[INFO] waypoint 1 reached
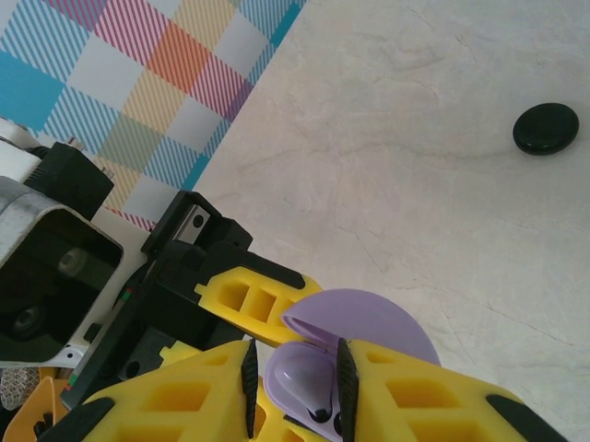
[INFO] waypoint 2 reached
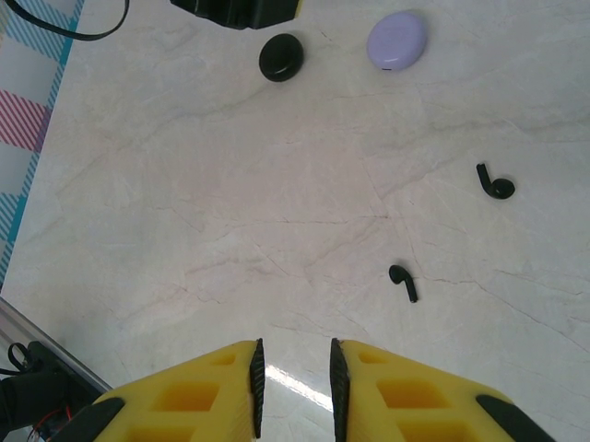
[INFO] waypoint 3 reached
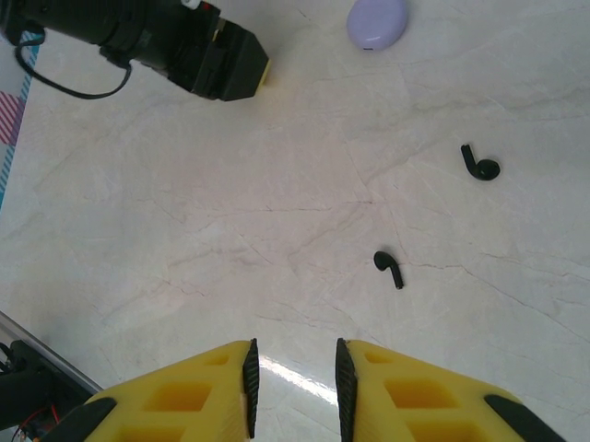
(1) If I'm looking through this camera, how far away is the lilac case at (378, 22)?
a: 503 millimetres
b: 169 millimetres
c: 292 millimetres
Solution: c
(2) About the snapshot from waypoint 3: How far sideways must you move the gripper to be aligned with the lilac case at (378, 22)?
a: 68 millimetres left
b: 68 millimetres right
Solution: b
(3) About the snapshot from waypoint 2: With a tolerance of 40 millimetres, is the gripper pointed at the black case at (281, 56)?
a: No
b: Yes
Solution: a
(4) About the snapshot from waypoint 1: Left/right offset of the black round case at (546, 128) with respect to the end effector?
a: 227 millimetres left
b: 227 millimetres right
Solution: b
